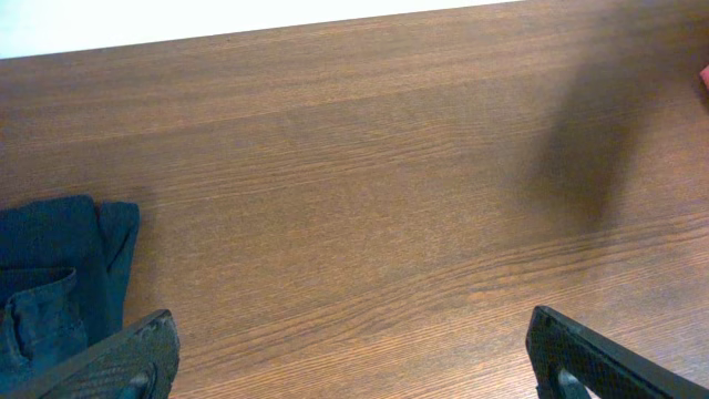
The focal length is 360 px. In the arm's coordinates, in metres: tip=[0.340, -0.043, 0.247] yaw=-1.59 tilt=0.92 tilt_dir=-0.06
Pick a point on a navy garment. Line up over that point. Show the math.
Navy garment: at (68, 238)
Where the gripper would land: (334, 364)
Error right in the picture: about -0.248 m
Error up in the picture: about 0.099 m
Picture right, in the arm's axes = (cos(yaw), sin(yaw)) = (cos(-1.59), sin(-1.59)) = (-0.019, -1.000)
Picture up, in the arm's axes = (-sin(yaw), cos(yaw)) = (1.000, -0.019)
Move = error right * picture right + error up * picture up = -0.248 * (-0.019, -1.000) + 0.099 * (1.000, -0.019) = (0.104, 0.246) m
Target = tip + move = (0.340, -0.043) + (0.104, 0.246) = (0.444, 0.203) m
Length of the move = sqrt(0.104^2 + 0.246^2) = 0.267 m
Already lined up (within 0.02 m)? 0.267 >= 0.02, so no
